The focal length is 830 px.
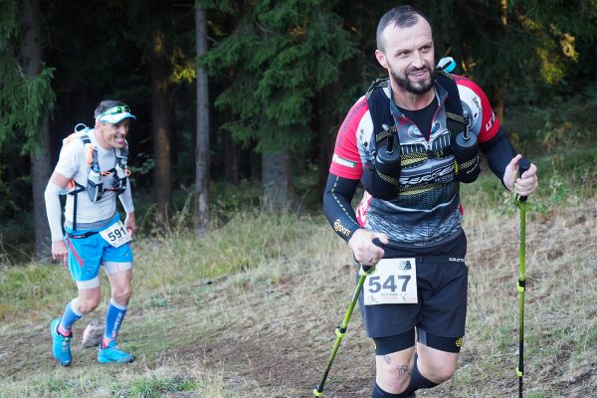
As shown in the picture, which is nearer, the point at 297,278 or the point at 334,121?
the point at 297,278

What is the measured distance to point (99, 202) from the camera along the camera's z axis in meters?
7.13

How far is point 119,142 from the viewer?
7074 millimetres

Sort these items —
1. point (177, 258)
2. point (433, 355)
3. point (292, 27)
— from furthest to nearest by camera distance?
1. point (292, 27)
2. point (177, 258)
3. point (433, 355)

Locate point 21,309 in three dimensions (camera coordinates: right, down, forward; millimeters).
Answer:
(-3418, 1368, 10180)

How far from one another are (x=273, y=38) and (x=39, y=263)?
5.04m

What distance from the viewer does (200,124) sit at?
15.1 m

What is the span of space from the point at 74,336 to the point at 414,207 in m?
5.47

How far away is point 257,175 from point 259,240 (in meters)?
20.1

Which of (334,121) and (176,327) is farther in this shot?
(334,121)

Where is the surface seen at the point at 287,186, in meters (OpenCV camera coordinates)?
(-0.21, -0.23, 15.30)

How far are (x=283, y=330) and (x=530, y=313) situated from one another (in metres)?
2.33

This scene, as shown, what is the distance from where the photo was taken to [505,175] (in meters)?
4.18

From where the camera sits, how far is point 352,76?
1358 cm

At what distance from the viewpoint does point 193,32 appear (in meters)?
16.8

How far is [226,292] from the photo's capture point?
31.4ft

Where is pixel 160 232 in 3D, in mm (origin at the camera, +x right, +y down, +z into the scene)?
(-2627, 636, 15734)

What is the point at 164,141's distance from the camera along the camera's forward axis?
19.1m

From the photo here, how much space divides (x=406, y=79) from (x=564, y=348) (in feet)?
9.44

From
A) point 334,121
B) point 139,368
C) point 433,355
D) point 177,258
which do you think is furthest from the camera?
point 334,121

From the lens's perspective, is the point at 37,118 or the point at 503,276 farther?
the point at 37,118

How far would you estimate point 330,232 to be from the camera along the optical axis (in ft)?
37.8

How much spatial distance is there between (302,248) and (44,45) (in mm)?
7993
